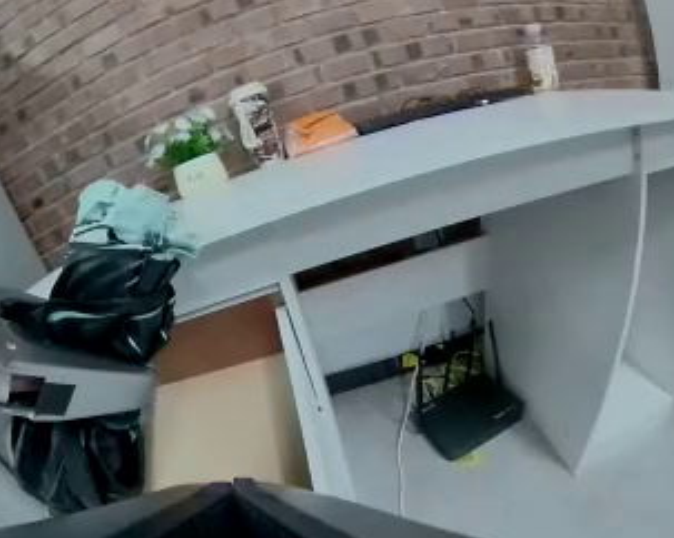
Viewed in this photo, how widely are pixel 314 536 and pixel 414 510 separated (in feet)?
2.51

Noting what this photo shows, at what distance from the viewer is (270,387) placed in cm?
41.4

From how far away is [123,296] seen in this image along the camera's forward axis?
0.15 metres

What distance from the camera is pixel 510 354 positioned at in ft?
2.78

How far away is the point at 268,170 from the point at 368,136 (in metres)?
0.22

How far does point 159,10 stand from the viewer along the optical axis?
2.080 ft

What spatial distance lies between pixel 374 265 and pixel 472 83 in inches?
22.11

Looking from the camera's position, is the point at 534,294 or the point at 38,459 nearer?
the point at 38,459

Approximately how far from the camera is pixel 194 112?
0.74 m

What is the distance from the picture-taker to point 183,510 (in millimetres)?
70

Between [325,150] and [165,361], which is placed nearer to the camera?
[165,361]

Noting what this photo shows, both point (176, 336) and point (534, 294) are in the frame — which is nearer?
point (176, 336)

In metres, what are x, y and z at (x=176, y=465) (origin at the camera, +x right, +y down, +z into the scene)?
(-0.193, 0.253, 0.346)

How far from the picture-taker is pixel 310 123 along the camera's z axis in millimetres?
750

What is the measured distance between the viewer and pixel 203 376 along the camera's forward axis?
433mm

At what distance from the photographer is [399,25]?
78.5 cm

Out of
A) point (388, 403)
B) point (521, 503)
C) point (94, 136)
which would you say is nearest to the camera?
point (521, 503)

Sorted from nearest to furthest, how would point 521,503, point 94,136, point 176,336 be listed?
point 176,336 → point 521,503 → point 94,136

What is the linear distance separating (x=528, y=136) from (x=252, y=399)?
1.390 ft

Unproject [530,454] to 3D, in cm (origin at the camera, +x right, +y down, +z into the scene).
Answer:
(48.3, 41.2, 71.7)

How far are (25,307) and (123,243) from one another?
0.07 meters

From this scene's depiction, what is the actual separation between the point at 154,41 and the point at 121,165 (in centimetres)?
32.1

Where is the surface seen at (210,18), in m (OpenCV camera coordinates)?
(-0.257, -0.605, 0.675)
